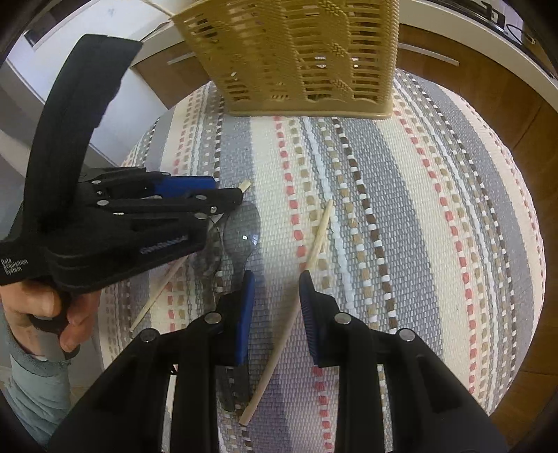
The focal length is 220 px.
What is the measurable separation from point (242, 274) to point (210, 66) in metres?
0.200

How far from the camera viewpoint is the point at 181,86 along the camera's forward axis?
464mm

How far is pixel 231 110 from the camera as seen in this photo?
8.87 inches

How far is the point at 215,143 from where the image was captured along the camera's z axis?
221 millimetres

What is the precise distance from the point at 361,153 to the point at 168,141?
246 millimetres

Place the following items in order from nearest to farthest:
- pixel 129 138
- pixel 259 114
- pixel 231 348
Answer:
1. pixel 231 348
2. pixel 259 114
3. pixel 129 138

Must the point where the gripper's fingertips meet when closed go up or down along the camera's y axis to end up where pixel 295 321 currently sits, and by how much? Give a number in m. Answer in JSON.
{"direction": "down", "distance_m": 0.031}

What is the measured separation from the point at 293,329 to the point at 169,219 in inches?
4.35

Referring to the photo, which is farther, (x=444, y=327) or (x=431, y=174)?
(x=431, y=174)

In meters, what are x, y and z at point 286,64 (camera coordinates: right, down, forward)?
(0.008, -0.139, 0.144)

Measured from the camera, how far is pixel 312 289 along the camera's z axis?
10.1cm

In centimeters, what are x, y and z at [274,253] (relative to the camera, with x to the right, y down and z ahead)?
(-0.2, 2.0, 16.3)

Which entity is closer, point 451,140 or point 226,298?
point 226,298

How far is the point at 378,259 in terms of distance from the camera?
0.461ft

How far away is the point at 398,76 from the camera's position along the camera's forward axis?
191mm

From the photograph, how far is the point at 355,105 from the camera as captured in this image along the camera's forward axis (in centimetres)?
17.2

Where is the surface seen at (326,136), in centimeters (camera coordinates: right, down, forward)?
(4.6, -8.5, 18.5)

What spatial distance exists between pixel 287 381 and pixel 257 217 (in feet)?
0.437

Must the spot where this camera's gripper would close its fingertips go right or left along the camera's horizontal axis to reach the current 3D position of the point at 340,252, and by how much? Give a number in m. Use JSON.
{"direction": "right", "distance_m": 0.044}

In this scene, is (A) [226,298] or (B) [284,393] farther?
(B) [284,393]

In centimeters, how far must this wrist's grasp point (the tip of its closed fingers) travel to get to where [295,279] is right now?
2.6

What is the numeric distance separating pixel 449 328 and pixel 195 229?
0.182 metres

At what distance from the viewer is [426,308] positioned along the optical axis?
4.68 inches

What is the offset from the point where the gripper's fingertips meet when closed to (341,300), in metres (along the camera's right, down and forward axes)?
(0.044, 0.014, 0.010)

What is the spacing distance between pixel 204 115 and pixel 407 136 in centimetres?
24.5

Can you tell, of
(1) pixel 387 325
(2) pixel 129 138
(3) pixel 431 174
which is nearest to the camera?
(1) pixel 387 325

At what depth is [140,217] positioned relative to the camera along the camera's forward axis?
8.3cm
